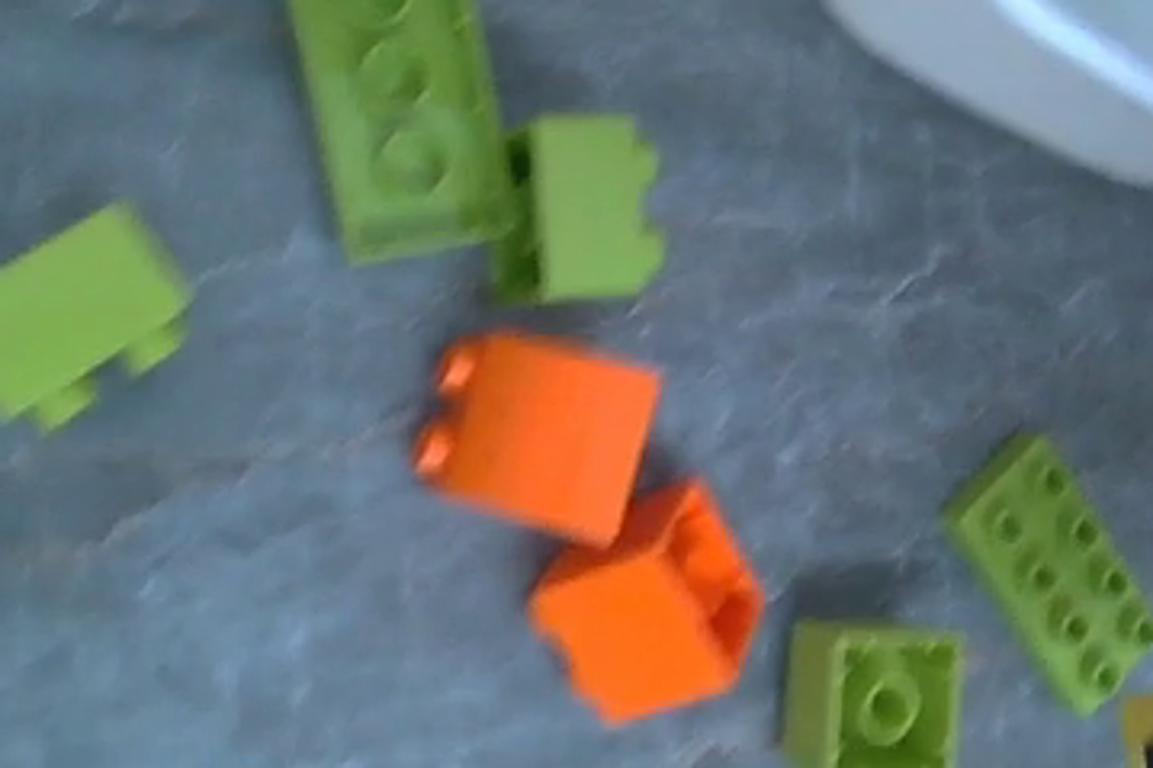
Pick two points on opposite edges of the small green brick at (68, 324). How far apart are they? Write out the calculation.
True span ≈ 2.0 cm
Edge pixels: (24, 255), (97, 369)
Span in the image = sqrt((97 - 24)^2 + (369 - 255)^2) = 135 px
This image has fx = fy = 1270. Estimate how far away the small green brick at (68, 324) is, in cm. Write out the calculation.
Distance = focal length * true span / span in the image = 1270 * 2.0 / 135 = 18.8 cm
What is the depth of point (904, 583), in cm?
29.2
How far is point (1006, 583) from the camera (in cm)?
29.3
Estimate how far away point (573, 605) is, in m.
0.24
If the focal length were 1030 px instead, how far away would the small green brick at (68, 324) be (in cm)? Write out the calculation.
Distance = focal length * true span / span in the image = 1030 * 2.0 / 135 = 15.3 cm
